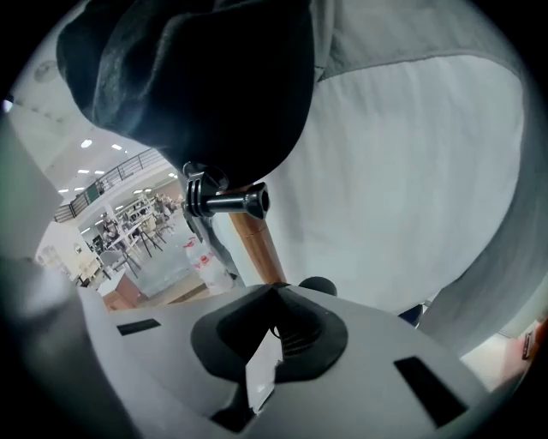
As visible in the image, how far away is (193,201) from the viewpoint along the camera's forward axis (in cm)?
8.5

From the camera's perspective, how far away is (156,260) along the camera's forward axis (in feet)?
6.911

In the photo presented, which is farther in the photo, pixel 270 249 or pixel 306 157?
pixel 270 249

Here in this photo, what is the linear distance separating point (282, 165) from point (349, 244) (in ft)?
0.323

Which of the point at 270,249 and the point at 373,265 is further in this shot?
the point at 270,249

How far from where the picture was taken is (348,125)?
66mm

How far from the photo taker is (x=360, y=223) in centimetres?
9.1

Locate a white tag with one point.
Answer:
(264,368)

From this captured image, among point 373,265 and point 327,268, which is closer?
point 373,265

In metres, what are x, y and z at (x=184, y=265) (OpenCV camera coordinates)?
(-1.470, 0.722, 1.813)

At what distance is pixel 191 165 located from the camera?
87 mm

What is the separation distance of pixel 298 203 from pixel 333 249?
58 millimetres

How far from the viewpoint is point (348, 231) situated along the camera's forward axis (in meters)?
0.101

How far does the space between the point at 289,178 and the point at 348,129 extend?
68 millimetres

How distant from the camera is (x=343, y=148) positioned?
76 mm

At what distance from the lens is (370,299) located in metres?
0.110

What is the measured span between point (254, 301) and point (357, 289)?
0.369 ft

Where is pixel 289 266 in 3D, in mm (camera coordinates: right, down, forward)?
(24, 69, 191)
